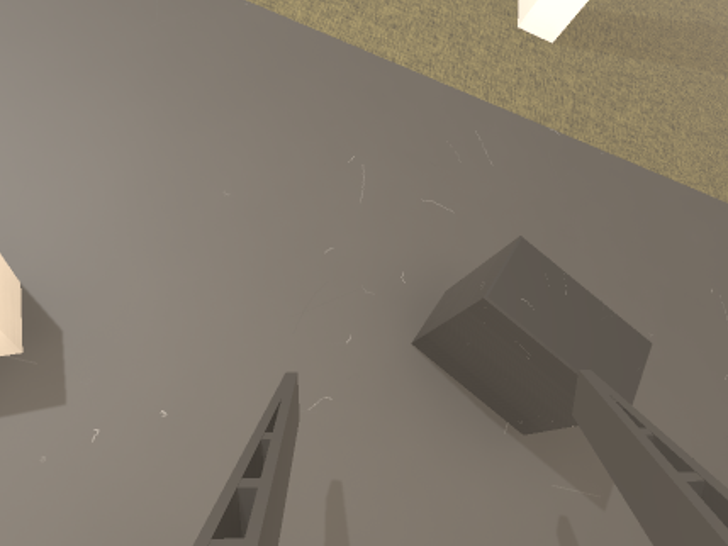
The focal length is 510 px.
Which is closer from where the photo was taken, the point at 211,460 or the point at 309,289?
the point at 211,460

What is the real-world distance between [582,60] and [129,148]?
174.7cm

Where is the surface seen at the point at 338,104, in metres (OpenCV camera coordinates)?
(-0.013, -0.090, 0.268)

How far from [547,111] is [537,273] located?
4.734 ft

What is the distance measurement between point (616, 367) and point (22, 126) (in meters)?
0.249

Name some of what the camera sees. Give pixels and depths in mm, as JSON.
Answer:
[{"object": "box", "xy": [530, 339], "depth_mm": 176}]

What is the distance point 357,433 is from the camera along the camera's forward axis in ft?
0.674

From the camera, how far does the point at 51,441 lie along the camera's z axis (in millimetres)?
171

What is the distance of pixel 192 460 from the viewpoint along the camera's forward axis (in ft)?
0.600

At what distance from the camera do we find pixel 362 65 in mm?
284

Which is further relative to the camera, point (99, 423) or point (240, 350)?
point (240, 350)

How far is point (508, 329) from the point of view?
7.06 inches

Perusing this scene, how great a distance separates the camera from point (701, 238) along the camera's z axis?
326 millimetres

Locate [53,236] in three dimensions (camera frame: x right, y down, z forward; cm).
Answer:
(-11.8, -1.4, 19.6)

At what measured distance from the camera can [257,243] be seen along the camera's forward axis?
8.75 inches

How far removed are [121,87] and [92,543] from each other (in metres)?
0.183

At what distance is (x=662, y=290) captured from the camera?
0.295 meters
